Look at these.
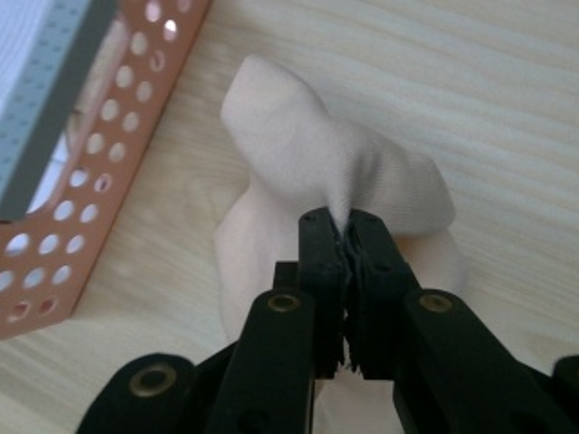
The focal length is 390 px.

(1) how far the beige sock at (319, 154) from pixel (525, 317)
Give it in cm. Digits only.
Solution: 11.7
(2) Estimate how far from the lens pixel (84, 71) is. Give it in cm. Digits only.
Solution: 12.3
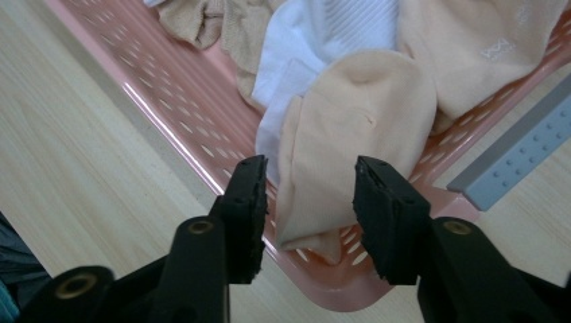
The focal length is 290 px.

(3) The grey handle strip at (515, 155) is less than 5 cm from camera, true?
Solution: no
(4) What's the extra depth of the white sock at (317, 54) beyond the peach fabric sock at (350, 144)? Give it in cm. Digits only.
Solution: 4.6
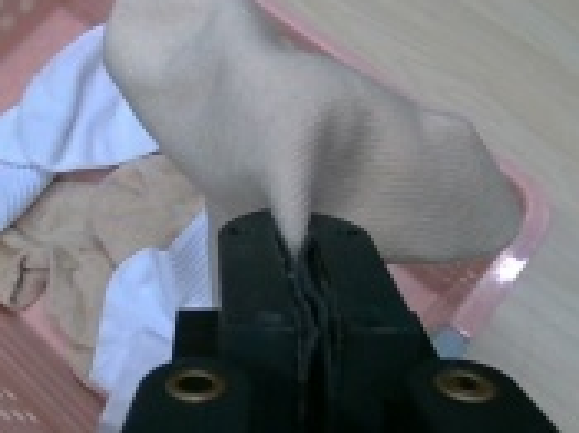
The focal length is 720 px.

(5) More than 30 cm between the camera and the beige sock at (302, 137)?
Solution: no
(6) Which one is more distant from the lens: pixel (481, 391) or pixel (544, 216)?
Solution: pixel (544, 216)
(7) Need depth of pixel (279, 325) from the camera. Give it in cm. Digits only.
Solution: 7.9
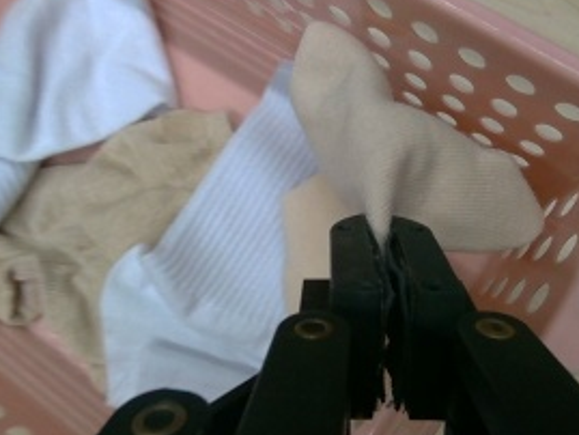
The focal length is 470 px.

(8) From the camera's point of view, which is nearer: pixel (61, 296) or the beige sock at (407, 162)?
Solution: beige sock at (407, 162)
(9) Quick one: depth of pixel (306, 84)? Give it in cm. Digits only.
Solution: 14.6
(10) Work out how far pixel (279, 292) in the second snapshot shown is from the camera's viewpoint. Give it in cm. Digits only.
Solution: 19.1
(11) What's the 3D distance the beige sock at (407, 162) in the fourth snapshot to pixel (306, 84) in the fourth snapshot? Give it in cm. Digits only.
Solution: 4.7
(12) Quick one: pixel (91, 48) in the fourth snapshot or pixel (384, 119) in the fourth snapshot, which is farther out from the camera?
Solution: pixel (91, 48) in the fourth snapshot
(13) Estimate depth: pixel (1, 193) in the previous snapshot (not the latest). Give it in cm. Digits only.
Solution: 34.9
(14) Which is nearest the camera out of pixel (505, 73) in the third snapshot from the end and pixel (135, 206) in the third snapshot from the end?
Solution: pixel (505, 73) in the third snapshot from the end
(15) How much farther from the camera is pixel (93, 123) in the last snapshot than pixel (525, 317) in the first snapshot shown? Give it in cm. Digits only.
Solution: 4.8
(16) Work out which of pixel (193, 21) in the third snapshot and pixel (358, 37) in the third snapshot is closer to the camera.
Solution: pixel (193, 21) in the third snapshot
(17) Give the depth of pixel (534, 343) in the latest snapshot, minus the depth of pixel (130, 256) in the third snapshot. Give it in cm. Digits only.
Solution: -26.5
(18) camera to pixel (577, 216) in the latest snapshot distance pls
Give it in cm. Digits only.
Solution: 11.9
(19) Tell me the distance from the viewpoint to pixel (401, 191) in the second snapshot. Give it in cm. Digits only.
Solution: 7.5
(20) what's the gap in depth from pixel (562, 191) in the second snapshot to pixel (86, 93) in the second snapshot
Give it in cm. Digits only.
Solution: 4.6
